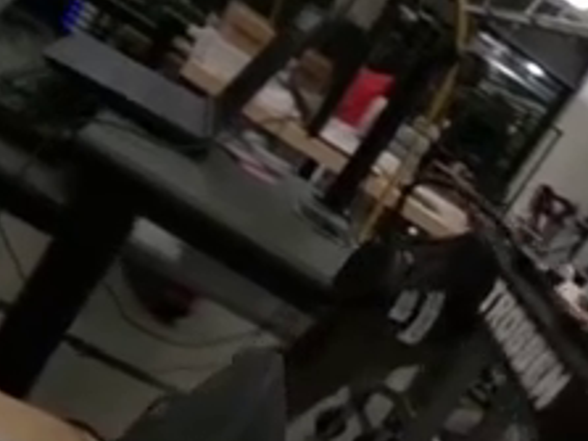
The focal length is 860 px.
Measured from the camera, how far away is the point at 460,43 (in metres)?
1.37

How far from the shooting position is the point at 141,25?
3.74 metres

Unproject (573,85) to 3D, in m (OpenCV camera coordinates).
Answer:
(1.789, -0.858, 5.343)

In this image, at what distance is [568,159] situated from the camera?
5.31m

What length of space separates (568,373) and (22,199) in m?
0.84

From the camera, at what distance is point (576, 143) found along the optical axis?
5302mm

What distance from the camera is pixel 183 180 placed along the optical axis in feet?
3.78

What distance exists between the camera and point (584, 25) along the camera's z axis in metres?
5.38

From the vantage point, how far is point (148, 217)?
111.1 cm

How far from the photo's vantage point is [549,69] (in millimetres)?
5390

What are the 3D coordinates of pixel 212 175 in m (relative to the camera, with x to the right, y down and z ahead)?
(-0.114, -0.064, 1.267)

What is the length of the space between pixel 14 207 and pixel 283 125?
0.64 meters

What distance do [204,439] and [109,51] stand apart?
150.1 cm

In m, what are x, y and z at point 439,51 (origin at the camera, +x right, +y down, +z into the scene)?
(0.244, -0.280, 1.418)

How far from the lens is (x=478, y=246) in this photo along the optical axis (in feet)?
1.62
